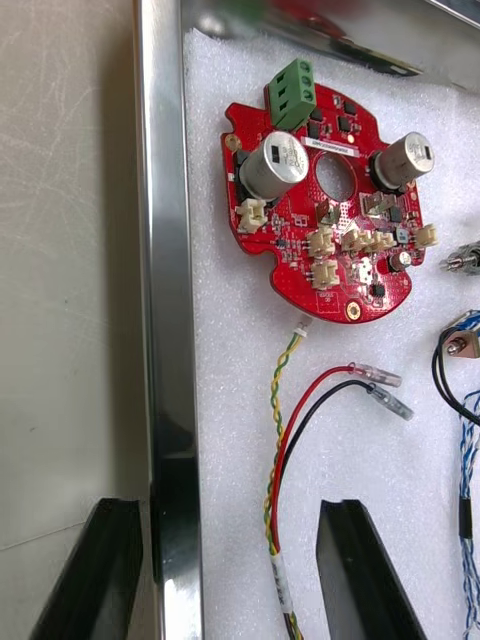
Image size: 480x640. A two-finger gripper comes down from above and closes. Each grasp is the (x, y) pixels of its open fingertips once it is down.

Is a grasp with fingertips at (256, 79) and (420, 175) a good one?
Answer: Yes

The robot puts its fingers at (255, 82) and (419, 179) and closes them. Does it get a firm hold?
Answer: Yes

